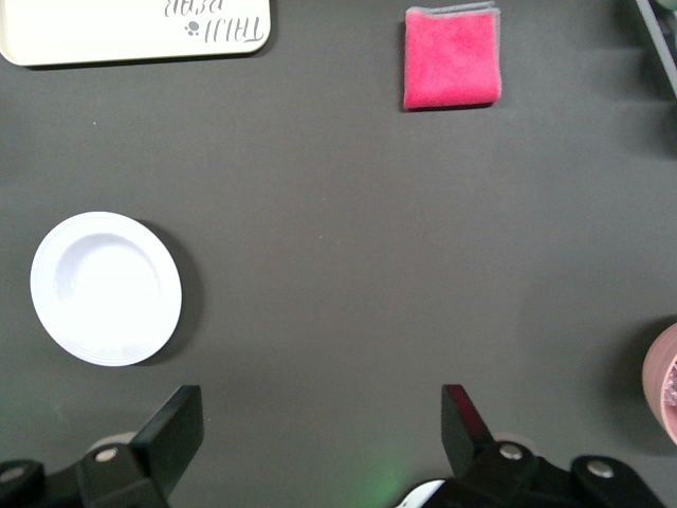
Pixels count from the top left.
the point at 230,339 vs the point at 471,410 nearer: point at 471,410
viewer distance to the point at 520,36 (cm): 51.5
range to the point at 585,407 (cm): 57.4
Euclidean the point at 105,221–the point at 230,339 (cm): 23.7
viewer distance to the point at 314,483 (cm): 62.1
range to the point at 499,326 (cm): 56.8
